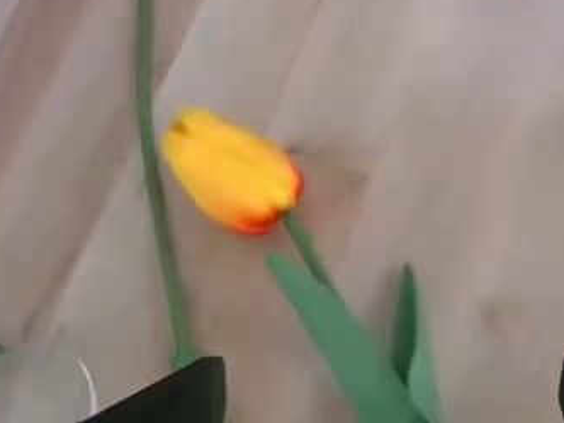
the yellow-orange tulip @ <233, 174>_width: 3.0 cm
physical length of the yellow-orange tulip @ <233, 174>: 4.8 cm
